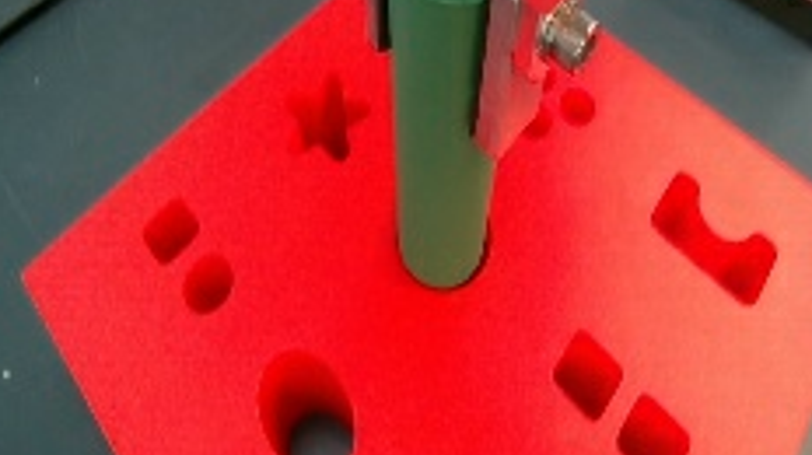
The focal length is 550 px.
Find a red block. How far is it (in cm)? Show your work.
Pixel: (610, 418)
Endpoints: (48, 252), (809, 413)
Size in pixels = √((809 - 48)² + (413 - 252)²) = 778 px
True size ≈ 27.0 cm
Depth = focal length · true size / size in pixels = 550 · 27.0 / 778 = 19.1 cm
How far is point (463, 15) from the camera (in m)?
0.120
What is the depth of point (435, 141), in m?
0.148
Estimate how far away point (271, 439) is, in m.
0.183
